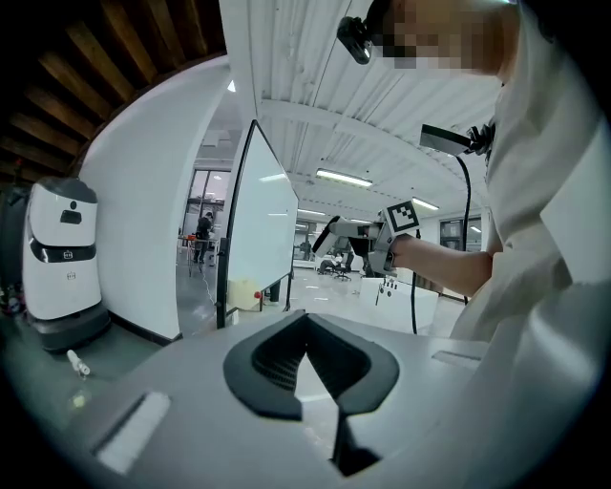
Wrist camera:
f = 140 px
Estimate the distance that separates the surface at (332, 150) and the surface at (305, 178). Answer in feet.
It comes to 4.0 ft.

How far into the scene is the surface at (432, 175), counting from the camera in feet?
Depth: 7.5 ft.

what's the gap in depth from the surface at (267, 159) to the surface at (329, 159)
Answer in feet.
by 6.3 ft

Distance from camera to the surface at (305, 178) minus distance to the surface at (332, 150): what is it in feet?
3.6 ft behind.

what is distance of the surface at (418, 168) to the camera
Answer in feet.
It's about 7.4 ft away.

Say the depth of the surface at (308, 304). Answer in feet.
About 9.2 ft.

